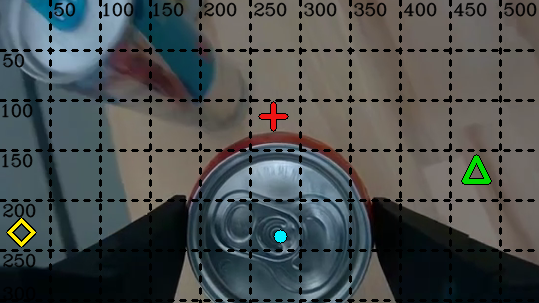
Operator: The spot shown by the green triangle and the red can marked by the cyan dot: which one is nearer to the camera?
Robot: red can marked by the cyan dot
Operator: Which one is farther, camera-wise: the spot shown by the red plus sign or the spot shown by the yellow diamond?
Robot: spot shown by the yellow diamond
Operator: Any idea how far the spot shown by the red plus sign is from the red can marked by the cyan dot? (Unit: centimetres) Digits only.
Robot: 13.3
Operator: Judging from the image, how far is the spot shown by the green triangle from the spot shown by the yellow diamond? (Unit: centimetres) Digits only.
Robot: 183.1
